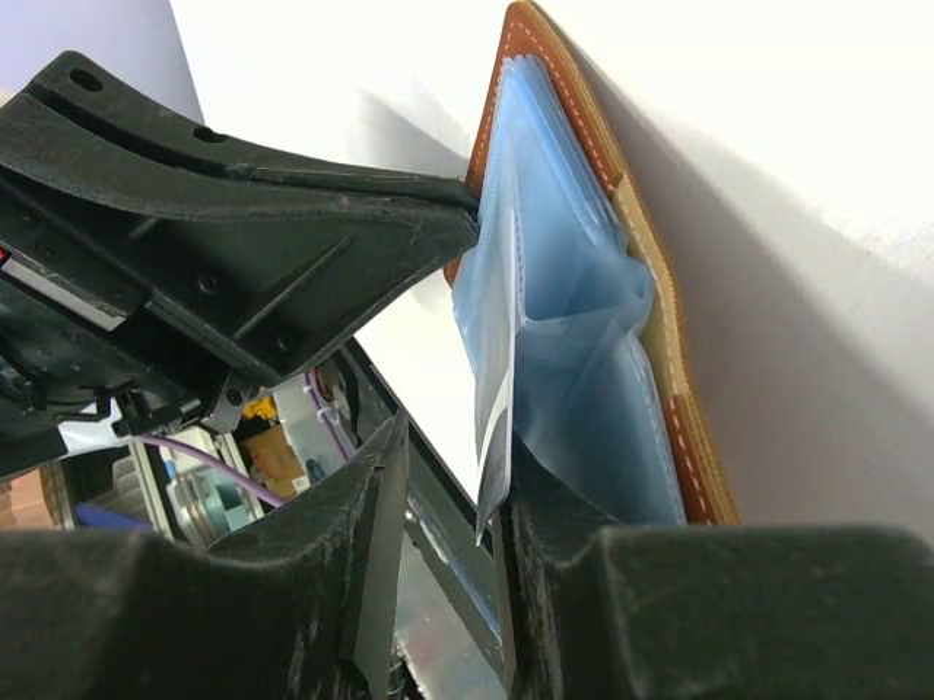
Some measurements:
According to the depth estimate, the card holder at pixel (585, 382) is 10.8 cm from the camera.
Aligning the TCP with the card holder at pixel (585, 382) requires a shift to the right.
